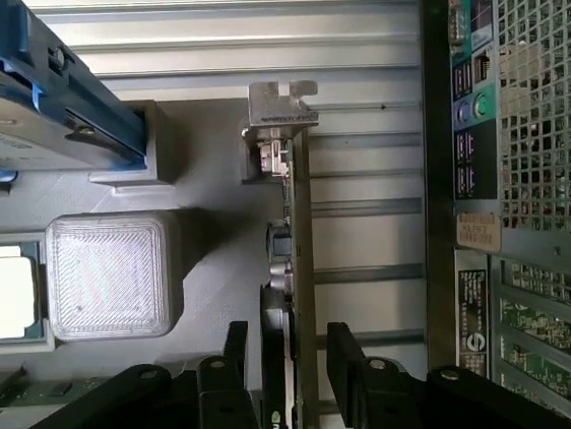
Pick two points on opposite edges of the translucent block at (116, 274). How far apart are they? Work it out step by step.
Real span ~ 2.8 cm
Edge pixels: (114, 213), (119, 338)
Apparent span = sqrt((119 - 114)**2 + (338 - 213)**2) = 125 px
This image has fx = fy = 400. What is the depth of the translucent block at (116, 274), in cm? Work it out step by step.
Depth = focal length * real span / apparent span = 400 * 2.8 / 125 = 9.0 cm
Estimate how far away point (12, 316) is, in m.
0.211
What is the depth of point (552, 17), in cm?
14.6
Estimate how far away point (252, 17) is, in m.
0.234
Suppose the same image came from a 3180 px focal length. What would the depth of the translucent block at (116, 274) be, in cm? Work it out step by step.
Depth = focal length * real span / apparent span = 3180 * 2.8 / 125 = 71.2 cm
